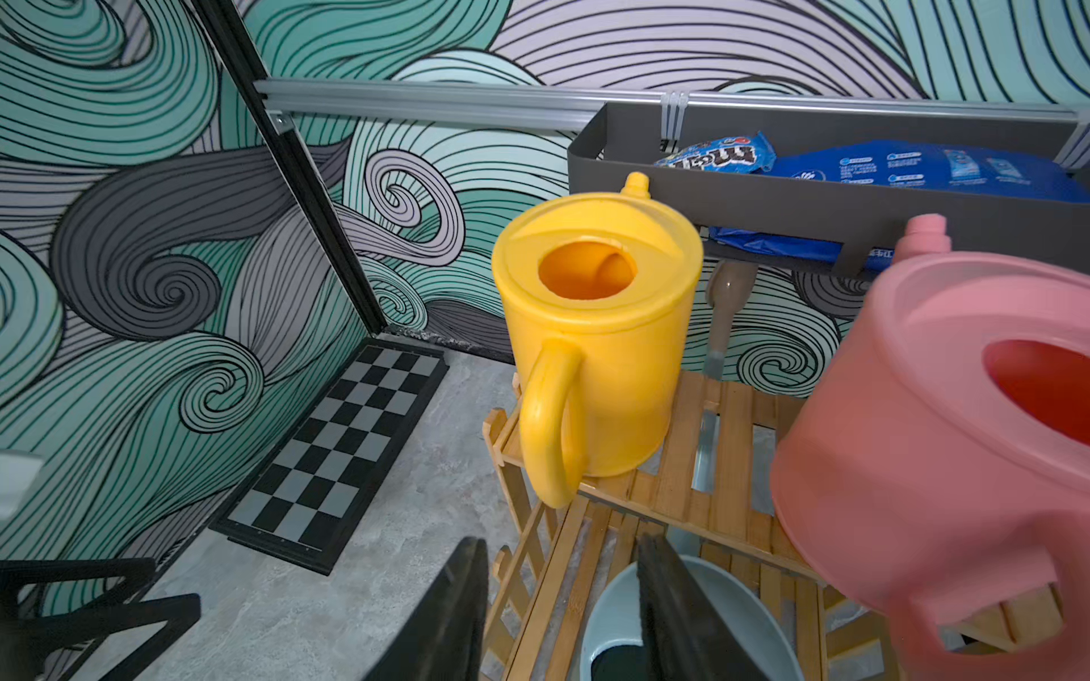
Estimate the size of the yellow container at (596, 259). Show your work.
Real span ≈ 14.5 cm
Edge pixels: (586, 193), (631, 469)
Apparent span = √((631 − 586)² + (469 − 193)²) = 280 px
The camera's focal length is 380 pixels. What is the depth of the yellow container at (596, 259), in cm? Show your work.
Distance = focal length × real span / apparent span = 380 × 14.5 / 280 = 19.7 cm
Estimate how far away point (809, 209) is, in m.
0.239
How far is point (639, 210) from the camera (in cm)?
18.0
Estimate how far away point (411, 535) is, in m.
0.473
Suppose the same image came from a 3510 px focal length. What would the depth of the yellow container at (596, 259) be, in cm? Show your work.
Distance = focal length × real span / apparent span = 3510 × 14.5 / 280 = 181.8 cm
